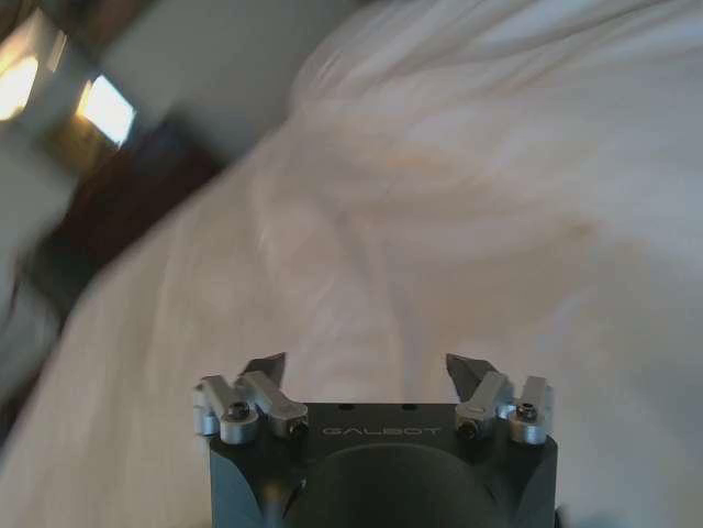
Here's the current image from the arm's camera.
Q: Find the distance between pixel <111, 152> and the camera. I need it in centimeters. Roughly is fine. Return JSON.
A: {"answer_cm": 290}
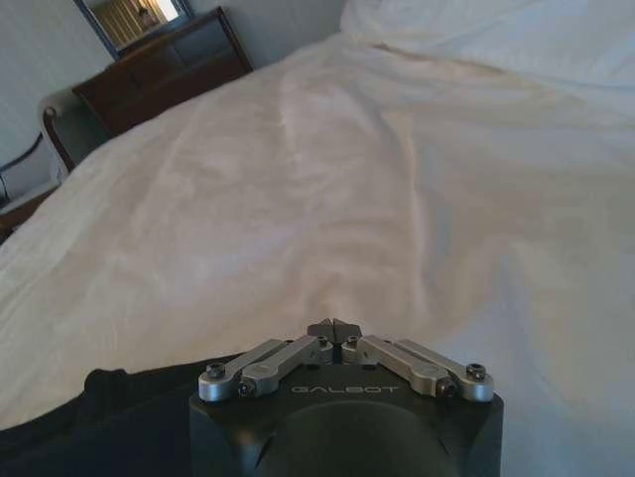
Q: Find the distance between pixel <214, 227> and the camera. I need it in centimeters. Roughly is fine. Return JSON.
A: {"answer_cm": 45}
